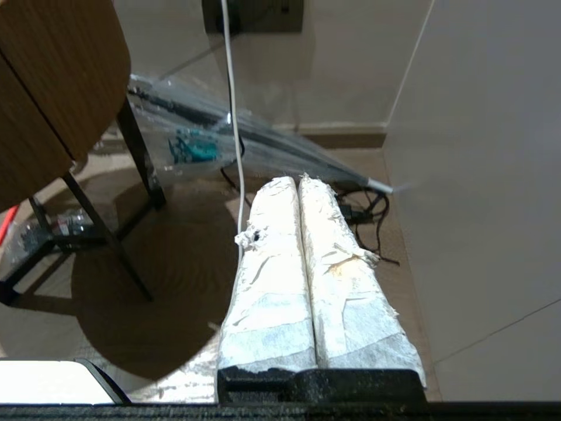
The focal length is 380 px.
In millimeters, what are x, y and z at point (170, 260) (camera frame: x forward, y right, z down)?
(779, -233, 105)

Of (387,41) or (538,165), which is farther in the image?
(387,41)

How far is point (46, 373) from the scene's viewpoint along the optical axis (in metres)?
0.423

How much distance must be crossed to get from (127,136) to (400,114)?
1.822 ft

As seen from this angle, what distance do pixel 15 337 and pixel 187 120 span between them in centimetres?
53.4

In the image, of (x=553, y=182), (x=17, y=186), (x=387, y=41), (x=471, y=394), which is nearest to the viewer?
(x=17, y=186)

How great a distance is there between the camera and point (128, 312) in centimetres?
72.2

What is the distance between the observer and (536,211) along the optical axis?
41.9 centimetres

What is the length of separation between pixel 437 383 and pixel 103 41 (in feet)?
2.381

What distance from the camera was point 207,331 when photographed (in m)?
0.715

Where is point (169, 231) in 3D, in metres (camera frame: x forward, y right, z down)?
(0.811, -0.245, 0.047)

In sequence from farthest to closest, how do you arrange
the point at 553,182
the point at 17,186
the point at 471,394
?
the point at 471,394 → the point at 553,182 → the point at 17,186

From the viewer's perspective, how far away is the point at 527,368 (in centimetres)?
44.5

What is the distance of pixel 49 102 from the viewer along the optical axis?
308 mm

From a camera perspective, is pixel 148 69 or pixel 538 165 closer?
pixel 538 165

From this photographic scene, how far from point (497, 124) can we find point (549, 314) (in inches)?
9.11

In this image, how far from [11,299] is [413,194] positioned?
0.828 metres

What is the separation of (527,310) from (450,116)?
312mm

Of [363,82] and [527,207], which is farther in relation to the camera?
[363,82]

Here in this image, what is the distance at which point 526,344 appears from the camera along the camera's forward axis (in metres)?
0.445

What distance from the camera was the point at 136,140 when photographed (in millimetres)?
669

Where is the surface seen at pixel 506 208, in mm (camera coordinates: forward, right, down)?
(474, 278, -2)

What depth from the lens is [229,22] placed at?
2.115 feet
